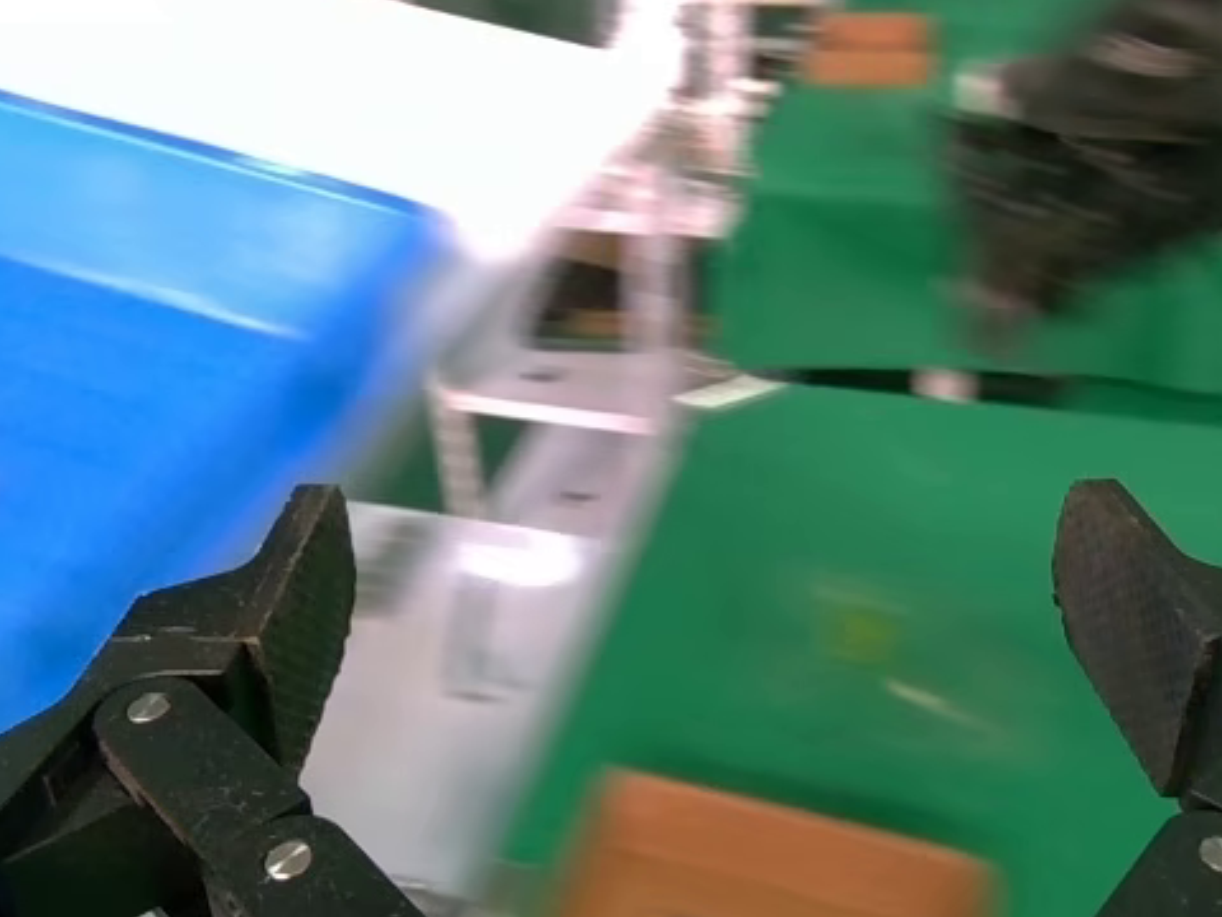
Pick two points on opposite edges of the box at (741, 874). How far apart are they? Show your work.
Actual size ≈ 20.4 cm
Endpoints: (566, 874), (994, 874)
Apparent size = 994 − 566 = 428 px
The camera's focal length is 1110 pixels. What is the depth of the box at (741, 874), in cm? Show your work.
Depth = focal length × actual size / apparent size = 1110 × 20.4 / 428 = 52.9 cm
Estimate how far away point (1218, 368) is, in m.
1.248
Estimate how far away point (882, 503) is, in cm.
78.8
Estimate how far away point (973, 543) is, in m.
0.749
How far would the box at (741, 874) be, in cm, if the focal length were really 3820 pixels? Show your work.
Depth = focal length × actual size / apparent size = 3820 × 20.4 / 428 = 182.1 cm
